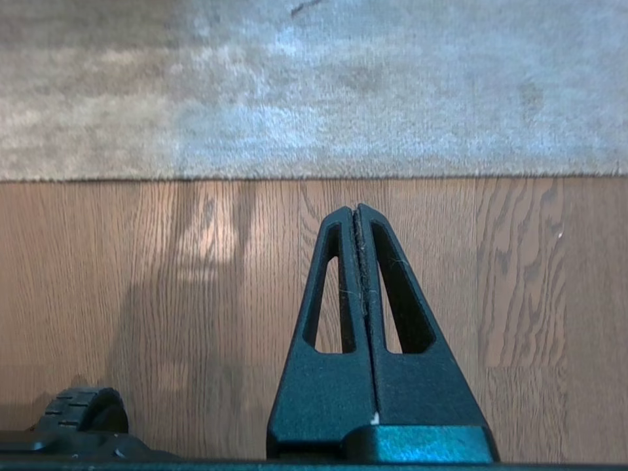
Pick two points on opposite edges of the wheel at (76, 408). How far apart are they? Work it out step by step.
Real span ≈ 10.0 cm
Endpoints: (45, 408), (124, 410)
Apparent span = √((124 − 45)² + (410 − 408)²) = 79 px
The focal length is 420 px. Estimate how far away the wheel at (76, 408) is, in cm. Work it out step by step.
Depth = focal length × real span ÷ apparent span = 420 × 10.0 ÷ 79 = 53.2 cm
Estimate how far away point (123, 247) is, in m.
0.619
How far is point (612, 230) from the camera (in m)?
0.592
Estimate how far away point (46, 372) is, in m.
0.619
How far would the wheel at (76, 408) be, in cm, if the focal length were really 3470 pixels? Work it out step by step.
Depth = focal length × real span ÷ apparent span = 3470 × 10.0 ÷ 79 = 439.2 cm
